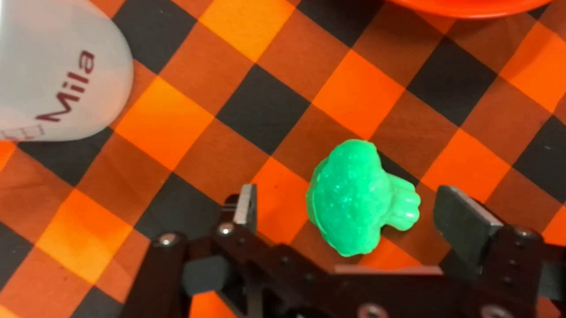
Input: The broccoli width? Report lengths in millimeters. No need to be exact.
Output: approximately 49 mm
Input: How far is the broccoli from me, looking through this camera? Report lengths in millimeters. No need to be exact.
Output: approximately 157 mm
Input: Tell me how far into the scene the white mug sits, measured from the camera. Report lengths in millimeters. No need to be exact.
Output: approximately 135 mm
